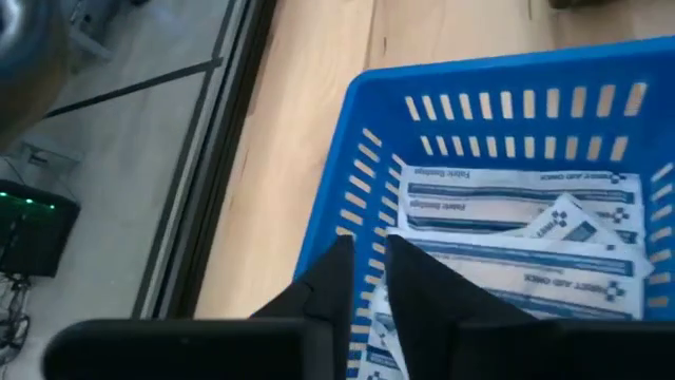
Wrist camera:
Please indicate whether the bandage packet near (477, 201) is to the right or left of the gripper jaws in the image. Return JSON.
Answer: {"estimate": "right"}
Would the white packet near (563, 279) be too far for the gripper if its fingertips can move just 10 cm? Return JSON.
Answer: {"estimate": false}
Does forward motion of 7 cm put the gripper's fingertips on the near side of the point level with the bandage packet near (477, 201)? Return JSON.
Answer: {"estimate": false}
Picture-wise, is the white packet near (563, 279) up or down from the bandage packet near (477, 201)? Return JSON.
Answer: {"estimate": "down"}
